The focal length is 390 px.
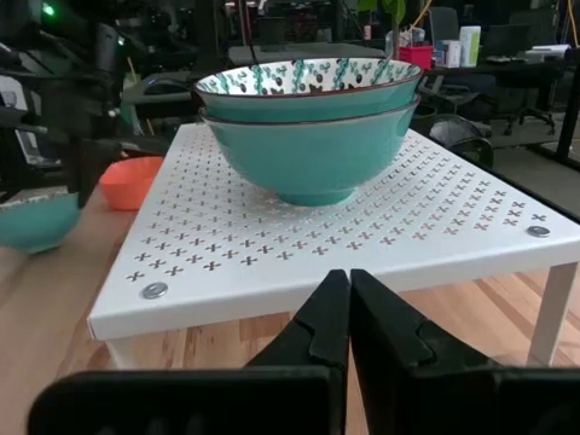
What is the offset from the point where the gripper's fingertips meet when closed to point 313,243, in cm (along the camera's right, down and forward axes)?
(-0.6, -0.6, 7.7)

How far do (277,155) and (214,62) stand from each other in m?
0.553

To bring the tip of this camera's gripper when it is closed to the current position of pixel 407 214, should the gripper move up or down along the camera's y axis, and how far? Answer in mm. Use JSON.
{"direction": "up", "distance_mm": 20}

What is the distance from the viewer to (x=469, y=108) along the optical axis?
3272mm

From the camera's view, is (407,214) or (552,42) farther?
(552,42)

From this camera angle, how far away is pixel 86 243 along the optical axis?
1.662ft

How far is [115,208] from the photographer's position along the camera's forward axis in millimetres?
595

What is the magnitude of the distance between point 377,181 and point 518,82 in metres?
3.641

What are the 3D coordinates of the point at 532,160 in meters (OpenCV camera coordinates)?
(1.933, -0.458, 2.953)

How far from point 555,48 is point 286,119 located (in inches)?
120.21

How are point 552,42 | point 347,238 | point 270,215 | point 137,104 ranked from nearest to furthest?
point 347,238
point 270,215
point 137,104
point 552,42

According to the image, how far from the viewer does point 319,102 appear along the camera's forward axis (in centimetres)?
15.7

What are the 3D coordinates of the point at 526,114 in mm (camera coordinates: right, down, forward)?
(2039, -892, 3197)

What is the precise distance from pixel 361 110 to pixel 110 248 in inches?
16.65

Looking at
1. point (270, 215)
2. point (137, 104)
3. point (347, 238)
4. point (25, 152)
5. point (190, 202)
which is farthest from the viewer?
point (137, 104)

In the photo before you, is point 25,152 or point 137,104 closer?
point 25,152

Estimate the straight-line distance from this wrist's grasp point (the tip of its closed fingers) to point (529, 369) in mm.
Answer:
75

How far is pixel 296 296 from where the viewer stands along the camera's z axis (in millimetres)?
158

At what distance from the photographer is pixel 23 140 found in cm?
70.8

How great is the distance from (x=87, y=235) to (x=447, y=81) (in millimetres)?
3073

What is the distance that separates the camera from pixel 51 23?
1.294ft

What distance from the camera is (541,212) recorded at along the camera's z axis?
0.629 feet

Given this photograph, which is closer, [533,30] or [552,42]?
[533,30]

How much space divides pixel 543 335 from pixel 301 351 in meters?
0.206

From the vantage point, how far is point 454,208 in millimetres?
205

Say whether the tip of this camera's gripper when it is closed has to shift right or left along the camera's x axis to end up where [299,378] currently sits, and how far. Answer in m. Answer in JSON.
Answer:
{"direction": "left", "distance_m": 0.017}

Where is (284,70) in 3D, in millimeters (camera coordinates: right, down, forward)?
(-3, -99, 262)
